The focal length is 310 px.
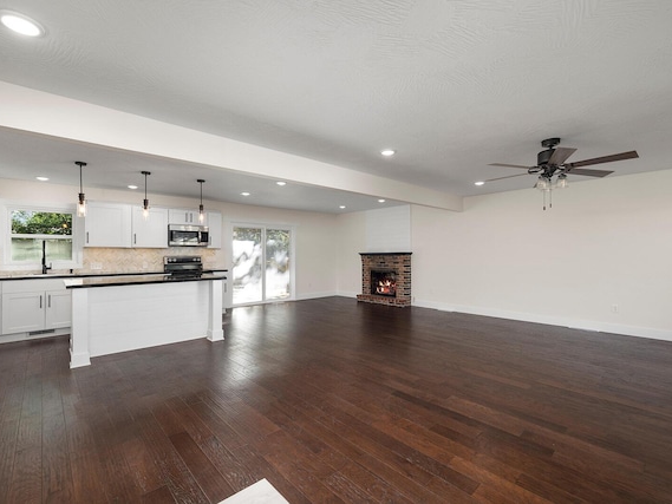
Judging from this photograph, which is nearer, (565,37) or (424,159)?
(565,37)

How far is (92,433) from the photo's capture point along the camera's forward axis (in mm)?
2398

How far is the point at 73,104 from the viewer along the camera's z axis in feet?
8.42

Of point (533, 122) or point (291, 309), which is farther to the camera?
point (291, 309)

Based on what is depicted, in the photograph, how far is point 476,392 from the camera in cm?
309

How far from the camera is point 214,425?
8.22ft

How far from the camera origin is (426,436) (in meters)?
2.36

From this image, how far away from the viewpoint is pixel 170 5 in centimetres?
157

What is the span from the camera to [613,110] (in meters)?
2.78

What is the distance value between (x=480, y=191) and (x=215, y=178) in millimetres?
5076

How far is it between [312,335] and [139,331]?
8.22 feet

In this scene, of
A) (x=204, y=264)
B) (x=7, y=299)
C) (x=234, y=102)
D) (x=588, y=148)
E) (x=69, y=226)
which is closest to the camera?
(x=234, y=102)

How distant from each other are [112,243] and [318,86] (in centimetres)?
552

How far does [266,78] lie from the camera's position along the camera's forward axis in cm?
224

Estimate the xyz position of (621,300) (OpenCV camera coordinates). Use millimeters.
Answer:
(4682, 794, 5194)

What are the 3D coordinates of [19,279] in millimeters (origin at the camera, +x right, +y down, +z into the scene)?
(-4887, 419, 4828)

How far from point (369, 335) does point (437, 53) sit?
4110 mm

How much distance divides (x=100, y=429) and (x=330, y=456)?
184 cm

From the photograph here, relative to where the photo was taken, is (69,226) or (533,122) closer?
(533,122)

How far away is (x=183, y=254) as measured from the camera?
708cm

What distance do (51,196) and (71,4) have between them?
5608 millimetres

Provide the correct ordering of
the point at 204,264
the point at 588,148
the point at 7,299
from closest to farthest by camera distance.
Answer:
the point at 588,148 < the point at 7,299 < the point at 204,264

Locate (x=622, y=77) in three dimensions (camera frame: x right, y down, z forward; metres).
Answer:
(2.04, -1.25, 2.26)
